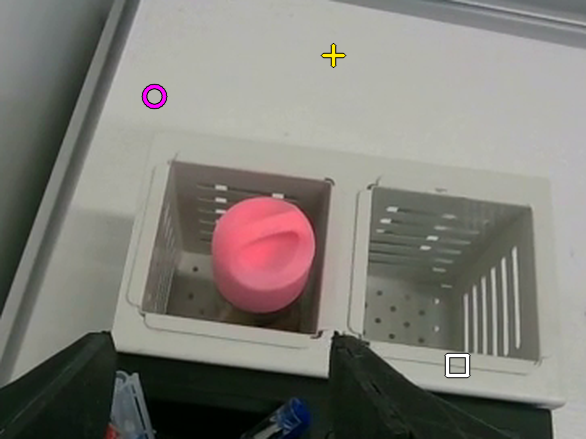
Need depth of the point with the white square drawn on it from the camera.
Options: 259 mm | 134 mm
259 mm

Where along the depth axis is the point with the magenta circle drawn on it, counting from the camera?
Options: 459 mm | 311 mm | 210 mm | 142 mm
459 mm

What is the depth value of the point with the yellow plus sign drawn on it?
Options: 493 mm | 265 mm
493 mm

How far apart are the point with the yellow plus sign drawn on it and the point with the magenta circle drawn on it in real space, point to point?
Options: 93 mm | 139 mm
139 mm

